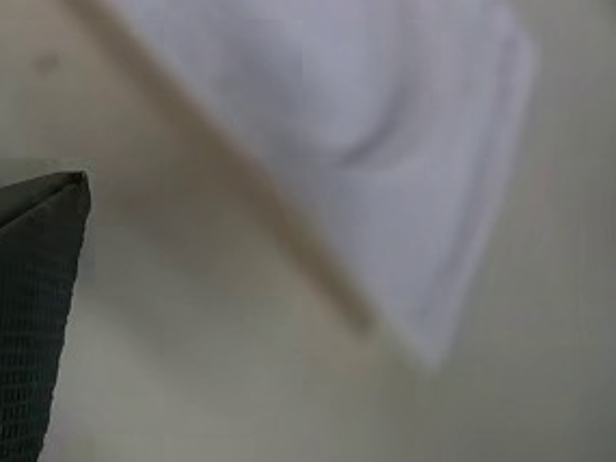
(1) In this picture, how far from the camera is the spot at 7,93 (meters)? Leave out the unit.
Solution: 0.103
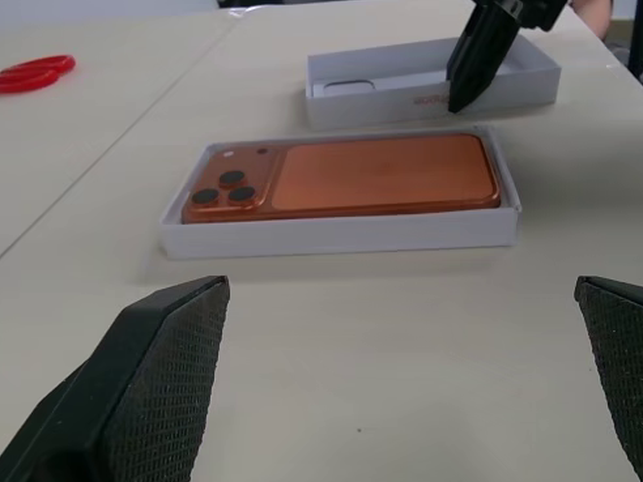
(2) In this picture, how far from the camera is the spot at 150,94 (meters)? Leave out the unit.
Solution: 0.470
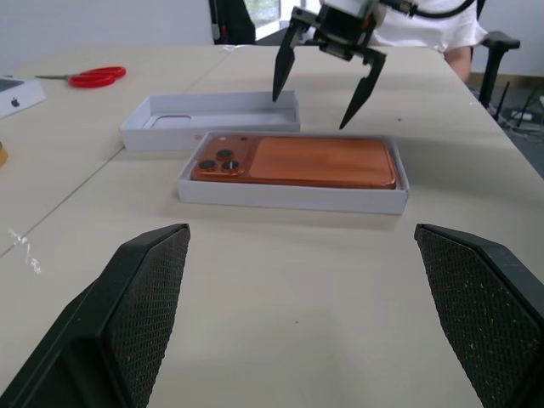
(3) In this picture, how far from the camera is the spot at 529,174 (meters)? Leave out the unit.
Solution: 0.283
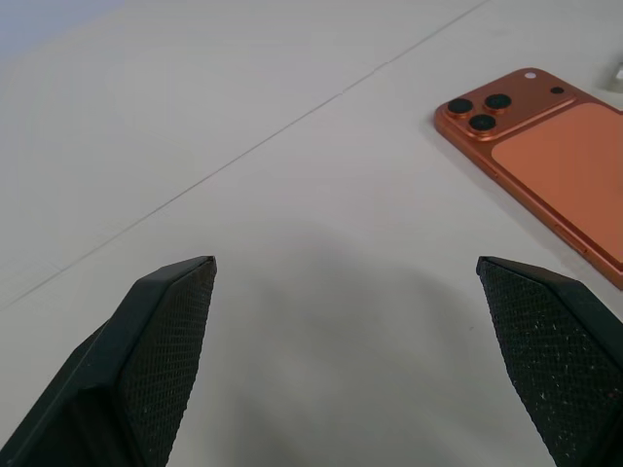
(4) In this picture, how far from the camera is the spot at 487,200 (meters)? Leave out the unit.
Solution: 0.187
